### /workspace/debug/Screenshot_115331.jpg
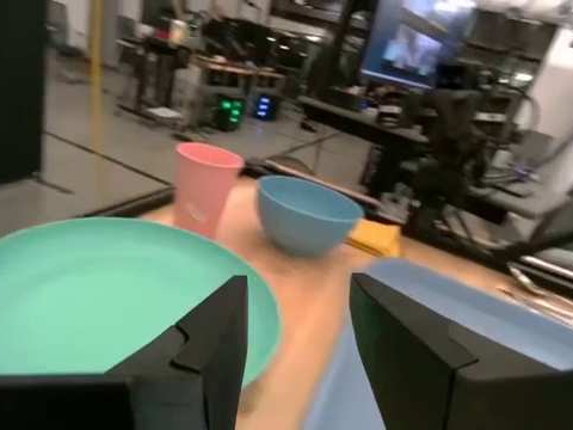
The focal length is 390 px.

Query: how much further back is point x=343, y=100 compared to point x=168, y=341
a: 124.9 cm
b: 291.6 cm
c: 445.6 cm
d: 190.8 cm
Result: a
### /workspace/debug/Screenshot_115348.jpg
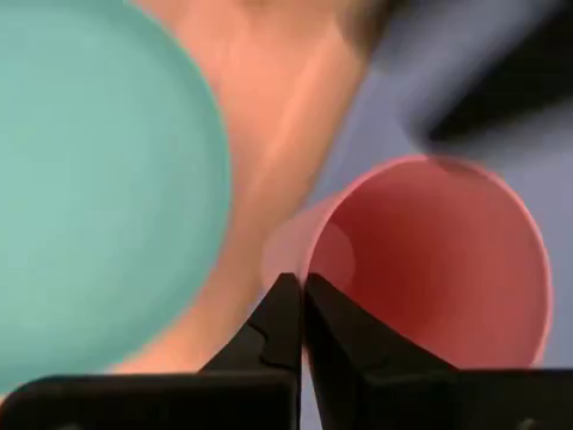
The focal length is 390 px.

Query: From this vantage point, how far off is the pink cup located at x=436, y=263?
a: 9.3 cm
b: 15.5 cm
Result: b
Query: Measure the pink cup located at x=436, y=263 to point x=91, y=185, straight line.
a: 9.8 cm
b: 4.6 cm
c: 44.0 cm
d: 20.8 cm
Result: d
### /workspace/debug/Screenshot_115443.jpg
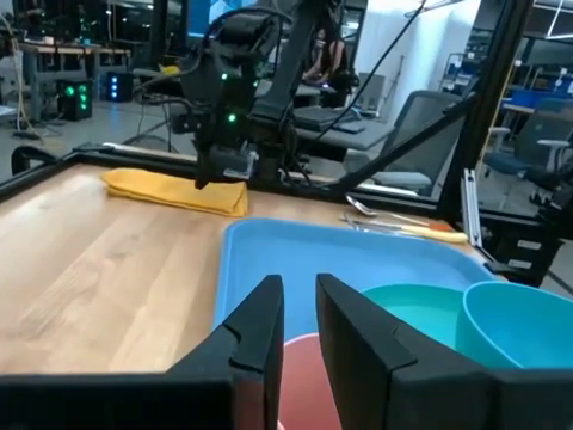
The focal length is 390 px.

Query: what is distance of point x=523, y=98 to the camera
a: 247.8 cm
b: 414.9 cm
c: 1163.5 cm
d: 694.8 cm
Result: b
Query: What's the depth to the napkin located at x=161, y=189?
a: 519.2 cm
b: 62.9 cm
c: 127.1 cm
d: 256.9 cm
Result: b
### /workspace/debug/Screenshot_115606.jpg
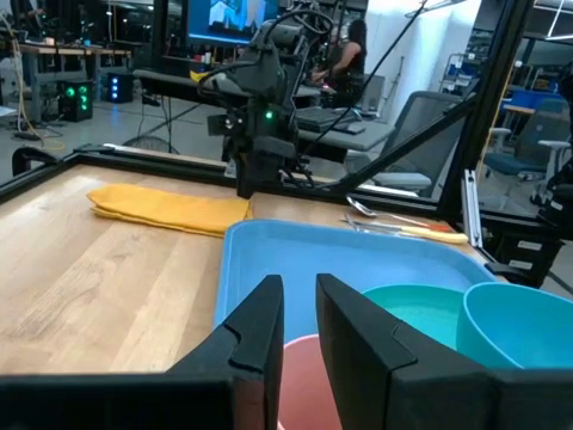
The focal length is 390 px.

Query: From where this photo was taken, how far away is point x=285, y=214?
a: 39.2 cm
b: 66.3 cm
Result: b
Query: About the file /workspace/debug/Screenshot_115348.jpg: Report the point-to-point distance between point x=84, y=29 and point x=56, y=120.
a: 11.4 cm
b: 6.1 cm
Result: b
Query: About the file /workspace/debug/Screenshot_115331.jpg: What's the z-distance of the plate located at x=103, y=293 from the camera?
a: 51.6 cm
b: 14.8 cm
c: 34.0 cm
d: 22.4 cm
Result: c
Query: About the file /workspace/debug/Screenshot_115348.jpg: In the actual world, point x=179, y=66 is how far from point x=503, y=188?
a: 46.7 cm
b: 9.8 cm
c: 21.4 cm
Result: c
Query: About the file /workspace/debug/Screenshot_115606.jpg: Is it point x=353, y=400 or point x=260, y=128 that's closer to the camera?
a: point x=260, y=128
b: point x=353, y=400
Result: b
